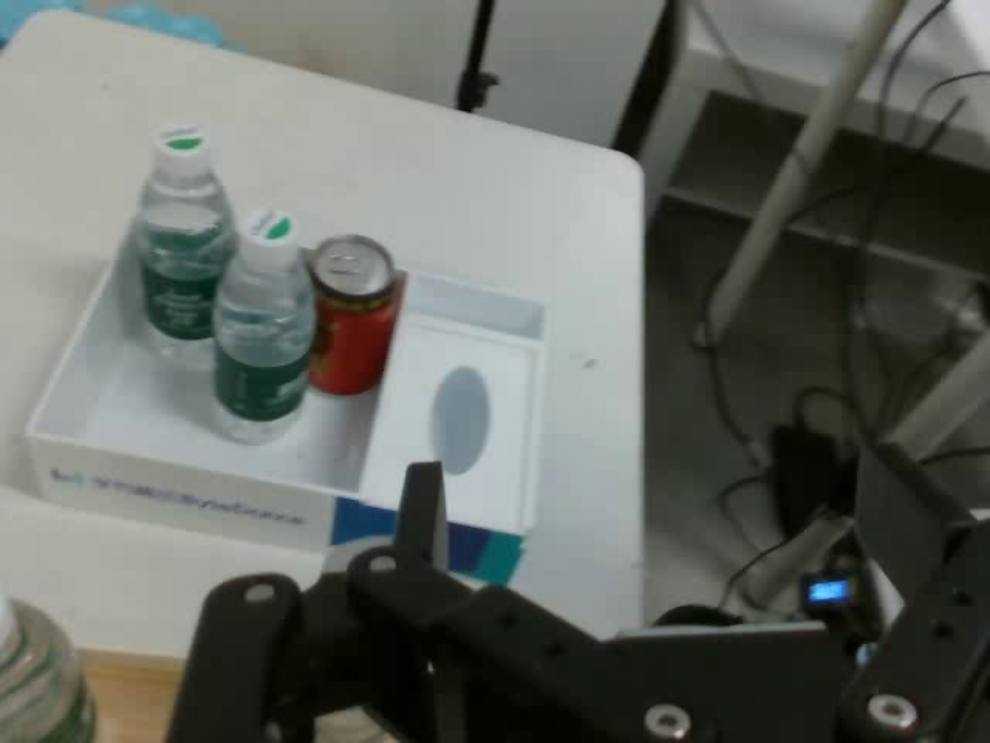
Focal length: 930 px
### will need to grip the bottle @ 266,308, how wide is it
Tell me briefly.
Approximately 5.8cm.

### What's the grasp width for the white cap @ 269,246? Answer in a sentence.
It's about 2.8cm across.

### Distance of the bottle @ 266,308 from the lens? Tell me briefly.
Close to 53.8cm.

### Checking: how far is the red can @ 351,267 from the white cap @ 269,246? Tell me briefly.
Roughly 10.5cm in a straight line.

